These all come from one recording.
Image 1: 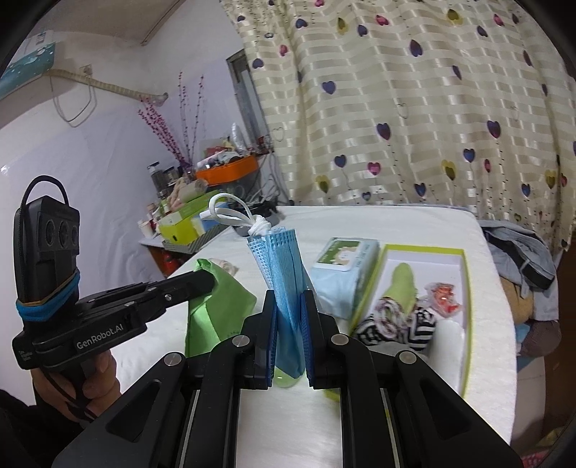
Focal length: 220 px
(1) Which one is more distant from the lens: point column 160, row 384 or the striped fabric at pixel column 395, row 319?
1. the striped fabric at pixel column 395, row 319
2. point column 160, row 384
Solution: 1
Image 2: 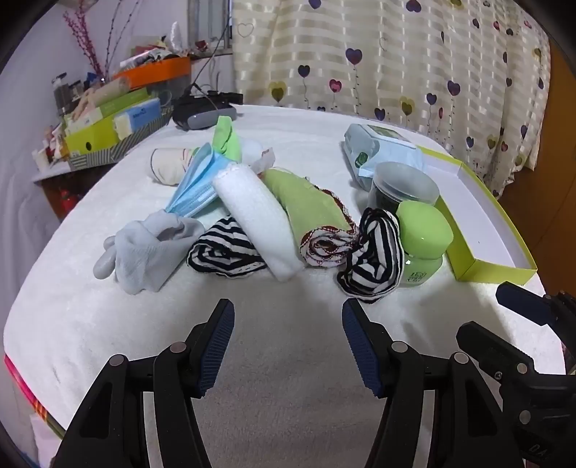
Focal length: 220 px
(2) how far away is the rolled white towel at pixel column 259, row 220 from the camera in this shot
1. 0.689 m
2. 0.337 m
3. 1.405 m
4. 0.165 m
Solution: 4
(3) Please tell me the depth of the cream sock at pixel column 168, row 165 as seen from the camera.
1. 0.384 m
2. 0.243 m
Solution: 2
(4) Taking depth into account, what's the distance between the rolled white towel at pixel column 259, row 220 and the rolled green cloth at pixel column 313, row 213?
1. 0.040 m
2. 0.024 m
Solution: 1
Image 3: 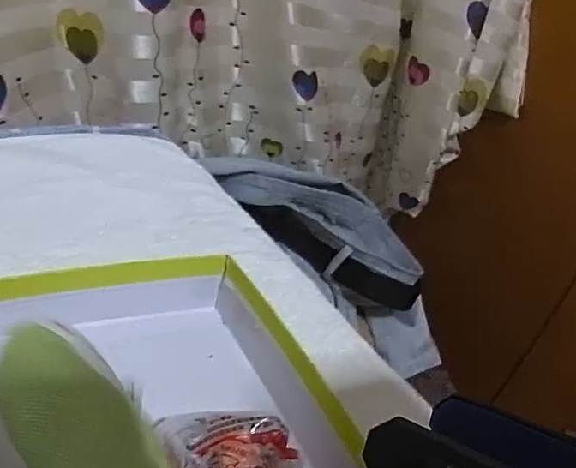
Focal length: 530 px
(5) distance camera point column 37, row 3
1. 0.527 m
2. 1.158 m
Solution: 1
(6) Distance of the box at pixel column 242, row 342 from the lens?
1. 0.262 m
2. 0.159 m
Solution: 1
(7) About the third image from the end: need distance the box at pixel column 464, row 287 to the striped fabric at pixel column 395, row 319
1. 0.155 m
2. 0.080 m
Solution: 1
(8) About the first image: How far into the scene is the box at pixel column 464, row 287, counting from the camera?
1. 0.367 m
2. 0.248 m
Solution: 2
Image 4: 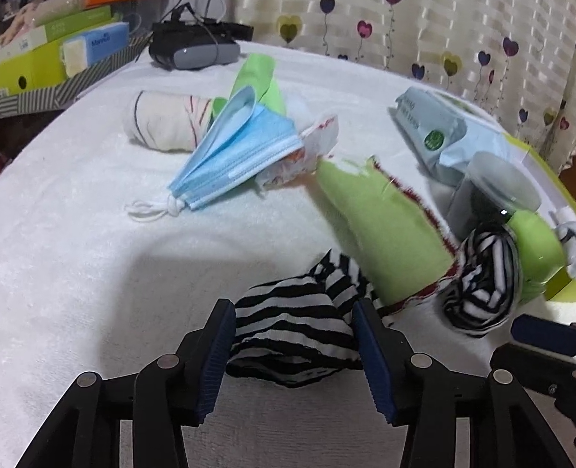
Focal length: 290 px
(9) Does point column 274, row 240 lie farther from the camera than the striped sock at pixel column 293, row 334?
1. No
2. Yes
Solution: 2
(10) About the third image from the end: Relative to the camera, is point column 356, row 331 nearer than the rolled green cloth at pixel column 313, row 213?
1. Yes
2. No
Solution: 1
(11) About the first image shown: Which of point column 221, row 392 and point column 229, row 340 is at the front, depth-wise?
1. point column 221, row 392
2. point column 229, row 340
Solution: 1
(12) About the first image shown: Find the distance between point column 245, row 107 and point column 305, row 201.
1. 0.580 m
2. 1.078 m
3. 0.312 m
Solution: 1
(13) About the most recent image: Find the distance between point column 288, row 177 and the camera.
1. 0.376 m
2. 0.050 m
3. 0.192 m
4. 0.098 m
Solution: 3
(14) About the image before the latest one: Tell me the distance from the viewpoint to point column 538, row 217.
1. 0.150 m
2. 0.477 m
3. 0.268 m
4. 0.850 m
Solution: 4
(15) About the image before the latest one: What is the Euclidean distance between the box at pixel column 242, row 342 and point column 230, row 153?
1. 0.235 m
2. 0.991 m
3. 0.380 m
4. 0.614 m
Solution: 4
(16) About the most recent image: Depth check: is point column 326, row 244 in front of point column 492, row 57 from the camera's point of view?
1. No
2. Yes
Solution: 2
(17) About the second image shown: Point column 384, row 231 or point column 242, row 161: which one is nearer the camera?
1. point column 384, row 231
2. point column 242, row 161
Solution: 1
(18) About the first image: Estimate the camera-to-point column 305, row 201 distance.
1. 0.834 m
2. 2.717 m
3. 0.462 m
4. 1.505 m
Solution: 1
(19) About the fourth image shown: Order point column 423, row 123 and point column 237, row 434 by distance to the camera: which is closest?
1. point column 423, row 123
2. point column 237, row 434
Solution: 2
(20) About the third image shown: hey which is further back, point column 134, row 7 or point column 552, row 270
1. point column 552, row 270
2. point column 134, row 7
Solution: 1
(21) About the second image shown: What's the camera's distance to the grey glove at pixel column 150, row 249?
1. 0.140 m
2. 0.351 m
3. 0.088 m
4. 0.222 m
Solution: 1
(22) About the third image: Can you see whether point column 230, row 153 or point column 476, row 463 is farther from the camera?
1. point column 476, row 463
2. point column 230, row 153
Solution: 2
